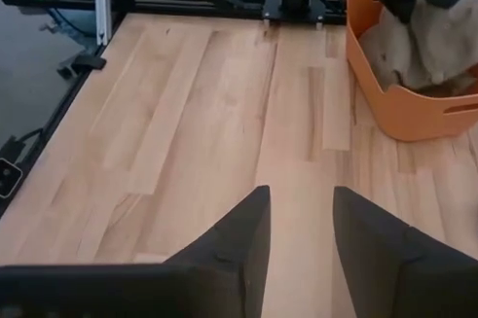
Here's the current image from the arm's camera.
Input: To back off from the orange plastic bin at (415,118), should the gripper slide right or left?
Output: left
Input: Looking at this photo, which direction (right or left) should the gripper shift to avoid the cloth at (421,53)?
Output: left
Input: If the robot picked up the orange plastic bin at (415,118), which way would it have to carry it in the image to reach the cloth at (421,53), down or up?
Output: up
